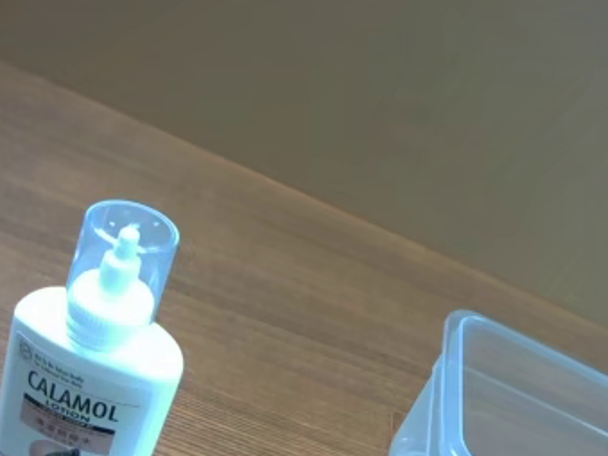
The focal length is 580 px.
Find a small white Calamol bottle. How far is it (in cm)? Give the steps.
Location: (94, 363)
Endpoints: (13, 324), (179, 383)
Apparent size = √((179 - 13)² + (383 - 324)²) = 176 px
Actual size ≈ 5.8 cm
Distance from the camera = focal length × actual size / apparent size = 580 × 5.8 / 176 = 19.1 cm
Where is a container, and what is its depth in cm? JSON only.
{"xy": [529, 442], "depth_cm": 36.7}
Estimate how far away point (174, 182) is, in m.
0.515
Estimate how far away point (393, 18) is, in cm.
52.6
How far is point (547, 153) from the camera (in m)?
0.585
